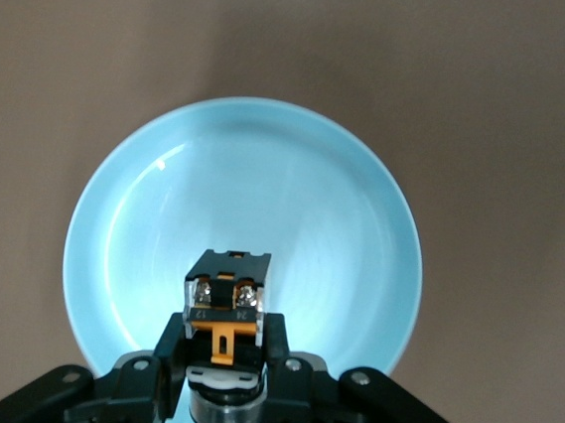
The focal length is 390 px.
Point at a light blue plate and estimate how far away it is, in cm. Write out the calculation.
Location: (252, 174)
Edge pixels: (68, 235), (417, 238)
Size in the image = √((417 − 68)² + (238 − 235)²) = 349 px
Real size ≈ 18.0 cm
Depth = focal length × real size ÷ size in the image = 390 × 18.0 ÷ 349 = 20.1 cm
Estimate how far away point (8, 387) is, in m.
0.229
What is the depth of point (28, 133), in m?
0.210
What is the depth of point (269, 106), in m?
0.194
